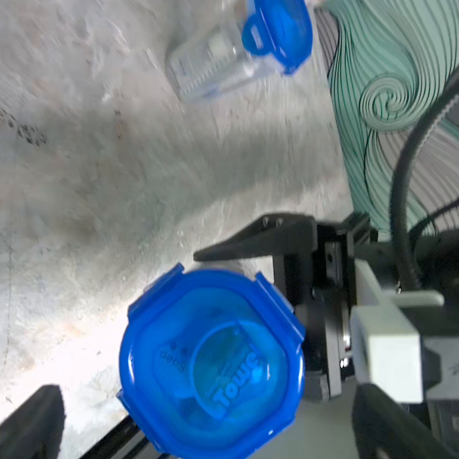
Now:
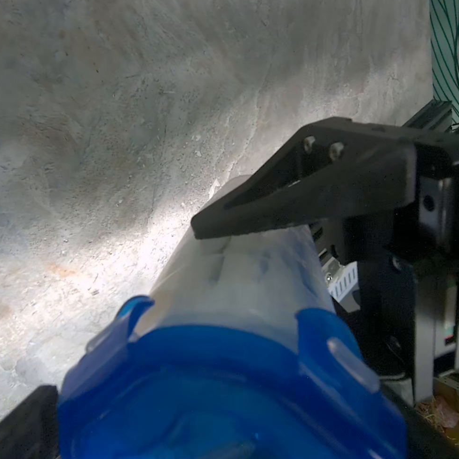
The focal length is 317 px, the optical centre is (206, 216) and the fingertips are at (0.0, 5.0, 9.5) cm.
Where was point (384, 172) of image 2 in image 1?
[301, 230]
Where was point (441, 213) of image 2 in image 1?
[336, 264]
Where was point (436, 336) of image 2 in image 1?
[339, 344]
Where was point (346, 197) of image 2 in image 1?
[282, 242]
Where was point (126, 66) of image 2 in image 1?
[135, 184]
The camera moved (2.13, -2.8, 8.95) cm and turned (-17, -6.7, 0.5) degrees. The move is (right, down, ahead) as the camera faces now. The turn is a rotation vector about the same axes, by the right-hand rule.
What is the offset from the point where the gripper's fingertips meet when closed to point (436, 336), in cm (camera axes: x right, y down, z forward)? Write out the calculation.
In image 1: (339, 344)
Lens distortion: small
With the camera's turn undone = (339, 344) rotated by (17, 6.7, -0.5) degrees = (374, 246)
Shift in y = 246 - 336 = -90 px
Pixels from centre = 246 - 216 = 30 px
Depth = (focal length × move down - pixels from centre × move ahead) / shift = (317 × (-2.8) - 30 × 8.95) / (-90) = (-887.6 - 268.5) / (-90) = -1156.1 / (-90) = 12.8 cm
Right of the camera ≈ 9.3 cm
Down from the camera ≈ 4.6 cm
Offset = (right, down, depth) - fingertips = (9.3, 4.6, 12.8) - (0.0, 5.0, 9.5) = (9.3, -0.4, 3.3) cm
Between the fingers? no
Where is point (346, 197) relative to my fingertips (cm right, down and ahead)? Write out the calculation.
In image 1: (282, 242)
Lens distortion: small, but non-square pixels can throw off triangulation
Estimated depth ≈ 11.6 cm
Right of the camera = (x - centre x) × depth / focal length = (346 - 206) × 11.6 / 317 = 5.1 cm
Down from the camera = (y - centre y) × depth / focal length = (197 - 216) × 11.6 / 317 = -0.7 cm
Offset = (right, down, depth) - fingertips = (5.1, -0.7, 11.6) - (0.0, 5.0, 9.5) = (5.1, -5.7, 2.1) cm
Between the fingers? no
